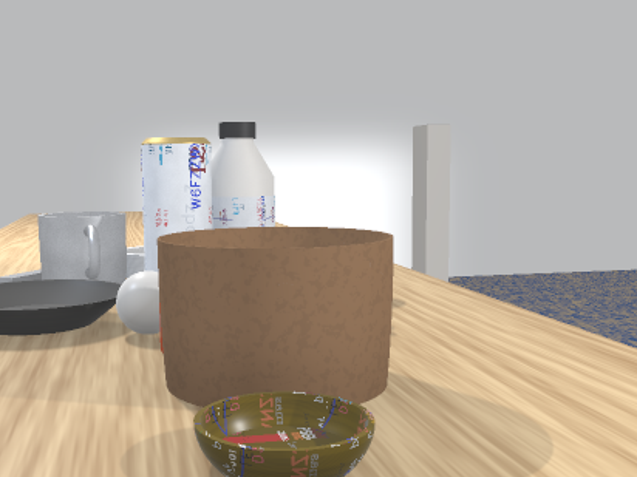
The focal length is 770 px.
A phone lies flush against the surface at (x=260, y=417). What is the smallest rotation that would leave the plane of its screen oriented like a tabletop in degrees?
63
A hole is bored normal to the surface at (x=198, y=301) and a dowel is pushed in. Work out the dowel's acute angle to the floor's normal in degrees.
89
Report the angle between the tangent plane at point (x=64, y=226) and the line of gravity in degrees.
1
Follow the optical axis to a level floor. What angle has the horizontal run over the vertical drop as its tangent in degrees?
84
